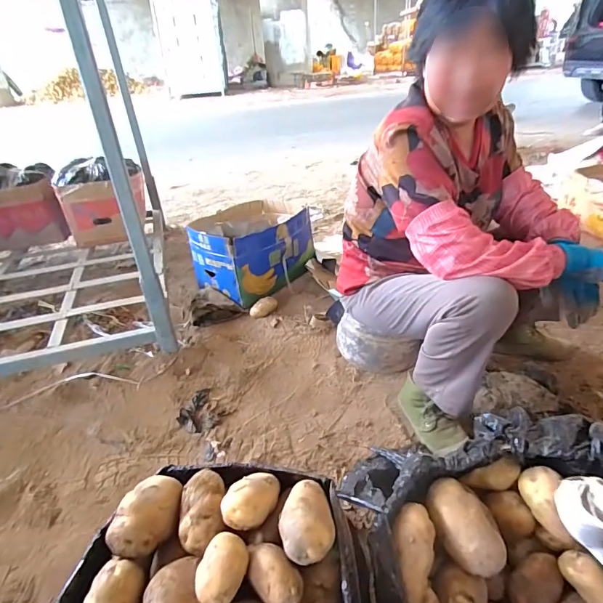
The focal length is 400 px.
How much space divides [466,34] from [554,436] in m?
0.68

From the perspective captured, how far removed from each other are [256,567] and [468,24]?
0.86m

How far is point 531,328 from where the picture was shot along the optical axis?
1206 millimetres

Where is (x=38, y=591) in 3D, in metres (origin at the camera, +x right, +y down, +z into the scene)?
(-0.491, 0.541, 0.753)

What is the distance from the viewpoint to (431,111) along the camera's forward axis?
0.78m

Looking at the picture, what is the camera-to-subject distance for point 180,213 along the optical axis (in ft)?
8.35

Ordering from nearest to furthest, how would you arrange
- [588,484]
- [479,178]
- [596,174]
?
[588,484]
[479,178]
[596,174]

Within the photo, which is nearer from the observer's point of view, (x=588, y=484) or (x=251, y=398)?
(x=588, y=484)

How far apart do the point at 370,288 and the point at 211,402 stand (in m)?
0.54

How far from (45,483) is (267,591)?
725 millimetres

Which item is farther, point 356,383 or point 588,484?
point 356,383

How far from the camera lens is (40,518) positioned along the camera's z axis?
0.87 metres

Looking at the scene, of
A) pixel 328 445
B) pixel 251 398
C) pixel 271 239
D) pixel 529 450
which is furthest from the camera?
pixel 271 239

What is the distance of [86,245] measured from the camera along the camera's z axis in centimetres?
175.6

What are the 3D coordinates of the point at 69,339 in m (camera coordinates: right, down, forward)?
(-0.791, 0.130, 1.377)

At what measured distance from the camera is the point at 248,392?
1158 mm

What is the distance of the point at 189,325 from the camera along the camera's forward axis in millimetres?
1459

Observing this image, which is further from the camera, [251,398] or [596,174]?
[596,174]

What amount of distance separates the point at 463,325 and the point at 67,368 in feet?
3.91

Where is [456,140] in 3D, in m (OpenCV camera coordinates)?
(0.319, -0.331, 0.831)

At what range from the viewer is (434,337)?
0.81 meters

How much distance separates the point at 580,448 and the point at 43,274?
81.33 inches

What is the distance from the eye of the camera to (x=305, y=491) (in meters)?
0.57
